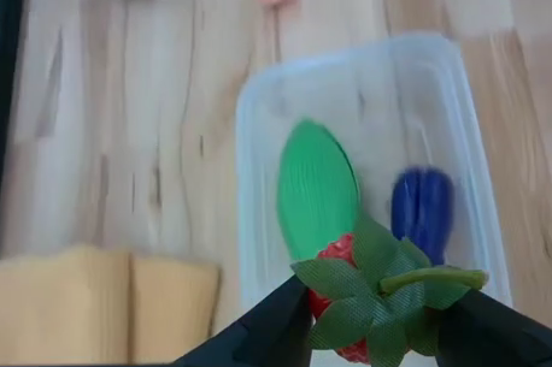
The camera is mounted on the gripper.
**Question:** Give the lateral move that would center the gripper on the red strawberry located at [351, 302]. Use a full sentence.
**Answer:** I need to move sideways to line up with the red strawberry located at [351, 302], and the move is 0.6 centimetres left.

